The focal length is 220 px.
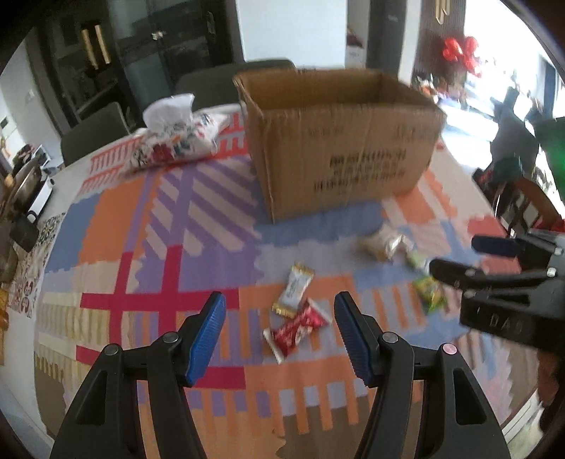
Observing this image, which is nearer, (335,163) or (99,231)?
(335,163)

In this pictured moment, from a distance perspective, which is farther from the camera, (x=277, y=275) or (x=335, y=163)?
(x=277, y=275)

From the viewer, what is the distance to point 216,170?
341 mm

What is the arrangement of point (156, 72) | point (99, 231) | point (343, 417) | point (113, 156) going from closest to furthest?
point (343, 417), point (99, 231), point (113, 156), point (156, 72)

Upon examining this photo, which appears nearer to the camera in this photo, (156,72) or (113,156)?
(113,156)

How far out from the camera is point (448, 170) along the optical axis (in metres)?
0.326

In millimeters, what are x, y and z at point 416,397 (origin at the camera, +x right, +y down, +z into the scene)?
(145, 167, 150)

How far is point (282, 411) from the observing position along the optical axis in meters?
0.161

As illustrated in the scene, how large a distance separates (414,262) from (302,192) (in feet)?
0.520

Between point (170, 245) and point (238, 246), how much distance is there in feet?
0.321

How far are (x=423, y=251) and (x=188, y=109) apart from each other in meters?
0.445

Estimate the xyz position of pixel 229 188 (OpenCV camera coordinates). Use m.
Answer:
(-0.077, -0.079, 0.316)

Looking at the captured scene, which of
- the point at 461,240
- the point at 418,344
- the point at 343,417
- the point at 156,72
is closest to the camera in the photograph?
the point at 343,417

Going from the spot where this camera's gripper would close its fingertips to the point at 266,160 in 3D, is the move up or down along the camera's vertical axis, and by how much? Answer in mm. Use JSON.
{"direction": "up", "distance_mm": 105}

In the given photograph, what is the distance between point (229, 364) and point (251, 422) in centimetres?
6.6

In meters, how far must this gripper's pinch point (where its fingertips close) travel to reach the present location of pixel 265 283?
0.105

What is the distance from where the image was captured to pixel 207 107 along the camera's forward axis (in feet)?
1.712

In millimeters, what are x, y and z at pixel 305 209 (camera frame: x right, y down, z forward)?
(31, -38, 262)

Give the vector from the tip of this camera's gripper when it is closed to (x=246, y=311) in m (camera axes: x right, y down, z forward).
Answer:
(-0.035, 0.040, 0.088)

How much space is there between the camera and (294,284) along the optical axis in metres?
0.223

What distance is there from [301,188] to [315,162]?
3.6 cm

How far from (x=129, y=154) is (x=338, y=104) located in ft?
1.589

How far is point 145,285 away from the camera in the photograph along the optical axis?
0.237 m

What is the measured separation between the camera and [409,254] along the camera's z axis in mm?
231

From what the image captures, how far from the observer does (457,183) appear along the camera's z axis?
308 mm

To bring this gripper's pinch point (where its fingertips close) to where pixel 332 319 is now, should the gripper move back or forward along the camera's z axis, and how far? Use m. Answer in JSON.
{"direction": "forward", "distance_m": 0.077}

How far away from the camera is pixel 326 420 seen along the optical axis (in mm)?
152
